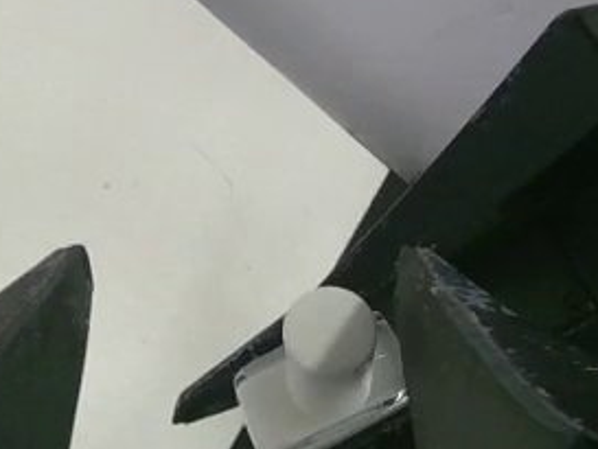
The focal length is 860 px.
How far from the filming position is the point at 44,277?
0.416 feet

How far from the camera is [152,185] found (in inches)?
25.93

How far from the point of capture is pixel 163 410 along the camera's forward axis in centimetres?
58.3

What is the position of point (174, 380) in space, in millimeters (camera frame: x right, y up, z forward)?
(-86, -106, 596)

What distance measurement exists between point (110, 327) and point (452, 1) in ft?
1.303

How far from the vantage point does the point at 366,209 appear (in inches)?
30.21

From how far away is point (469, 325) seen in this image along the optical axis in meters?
0.107

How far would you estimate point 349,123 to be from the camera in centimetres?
86.2

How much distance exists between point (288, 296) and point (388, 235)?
19.41 inches

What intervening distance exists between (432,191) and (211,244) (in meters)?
0.488

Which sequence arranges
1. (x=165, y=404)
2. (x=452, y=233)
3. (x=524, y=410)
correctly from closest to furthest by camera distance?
(x=524, y=410) → (x=452, y=233) → (x=165, y=404)

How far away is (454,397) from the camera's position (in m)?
0.107

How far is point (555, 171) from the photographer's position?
0.574 ft

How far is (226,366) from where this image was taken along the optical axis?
19.6cm

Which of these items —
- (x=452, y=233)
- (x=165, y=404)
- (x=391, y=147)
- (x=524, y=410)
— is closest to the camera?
(x=524, y=410)

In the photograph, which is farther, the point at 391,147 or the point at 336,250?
the point at 391,147

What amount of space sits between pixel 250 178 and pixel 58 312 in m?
0.593

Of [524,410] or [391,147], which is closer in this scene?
[524,410]

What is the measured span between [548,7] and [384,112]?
192 millimetres

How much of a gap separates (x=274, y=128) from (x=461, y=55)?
17.8 cm

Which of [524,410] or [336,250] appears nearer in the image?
[524,410]

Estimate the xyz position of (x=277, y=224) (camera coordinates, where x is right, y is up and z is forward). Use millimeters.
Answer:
(-19, 1, 706)

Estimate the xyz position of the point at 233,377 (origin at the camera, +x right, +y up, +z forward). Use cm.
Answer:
(-1.5, -3.4, 19.4)
